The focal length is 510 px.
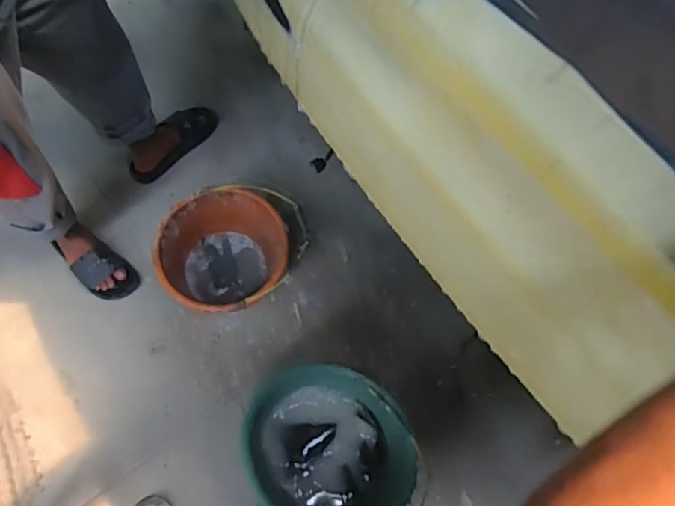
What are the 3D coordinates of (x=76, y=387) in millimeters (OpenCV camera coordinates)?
(-588, 304, 1067)

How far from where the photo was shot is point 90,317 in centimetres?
111.0

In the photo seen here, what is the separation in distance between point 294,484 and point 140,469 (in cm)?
33.9

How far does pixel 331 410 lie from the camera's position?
1058 mm

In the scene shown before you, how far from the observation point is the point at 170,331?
112.9cm

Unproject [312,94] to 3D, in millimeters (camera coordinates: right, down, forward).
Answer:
(-32, -185, 595)

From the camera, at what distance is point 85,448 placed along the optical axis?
3.394 feet

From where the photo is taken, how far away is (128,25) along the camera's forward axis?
4.651 ft

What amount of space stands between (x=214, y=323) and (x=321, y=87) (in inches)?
28.55

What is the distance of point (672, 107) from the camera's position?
1.108 ft

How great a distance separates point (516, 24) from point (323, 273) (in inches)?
34.59

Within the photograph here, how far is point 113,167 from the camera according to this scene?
49.14 inches

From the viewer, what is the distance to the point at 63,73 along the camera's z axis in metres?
0.84

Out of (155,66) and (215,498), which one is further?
(155,66)

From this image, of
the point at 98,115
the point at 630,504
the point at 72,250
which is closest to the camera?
the point at 630,504

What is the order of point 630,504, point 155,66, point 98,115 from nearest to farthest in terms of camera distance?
point 630,504, point 98,115, point 155,66

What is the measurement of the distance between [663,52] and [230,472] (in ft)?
3.42

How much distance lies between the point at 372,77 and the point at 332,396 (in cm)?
73.8

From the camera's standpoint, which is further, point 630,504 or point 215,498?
point 215,498

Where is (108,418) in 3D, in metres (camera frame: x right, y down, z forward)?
(-0.508, 0.367, 1.064)

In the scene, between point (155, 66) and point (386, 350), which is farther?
point (155, 66)

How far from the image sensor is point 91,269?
1080 mm

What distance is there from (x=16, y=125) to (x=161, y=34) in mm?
999
